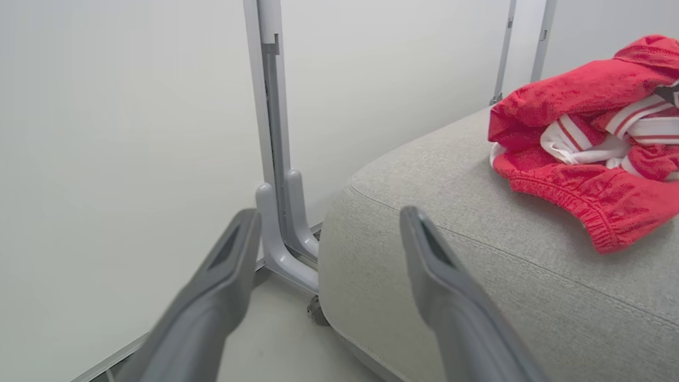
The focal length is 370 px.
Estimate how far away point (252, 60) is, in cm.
60.7
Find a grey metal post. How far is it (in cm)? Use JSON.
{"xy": [273, 120], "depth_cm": 68.2}
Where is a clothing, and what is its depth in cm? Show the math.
Pixel: (596, 180)
Opposite edges: (572, 69), (670, 218)
Apparent span = sqrt((670 - 572)^2 + (218 - 69)^2) = 178 px
Physical span ≈ 16.0 cm
Distance = focal length * physical span / apparent span = 370 * 16.0 / 178 = 33.3 cm
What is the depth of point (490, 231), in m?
0.363
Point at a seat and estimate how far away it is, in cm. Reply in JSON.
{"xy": [611, 354], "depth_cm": 28.0}
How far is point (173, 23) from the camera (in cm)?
49.2
